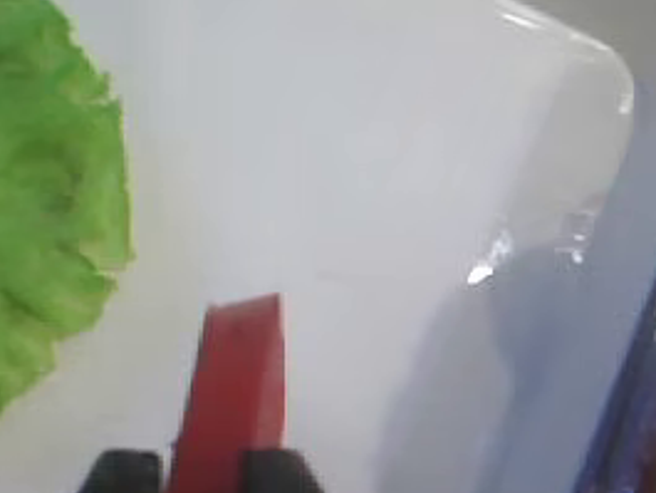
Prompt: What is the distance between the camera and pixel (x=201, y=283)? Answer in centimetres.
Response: 29

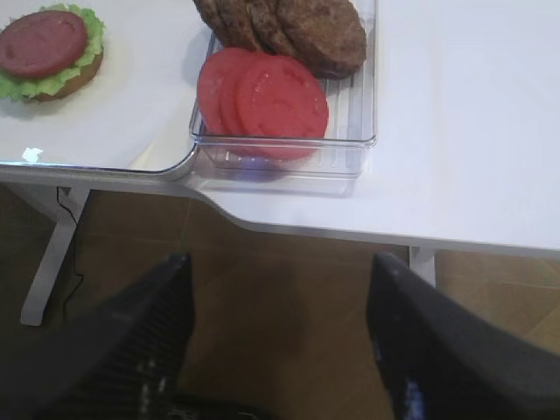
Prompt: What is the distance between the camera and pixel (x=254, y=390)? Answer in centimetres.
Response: 98

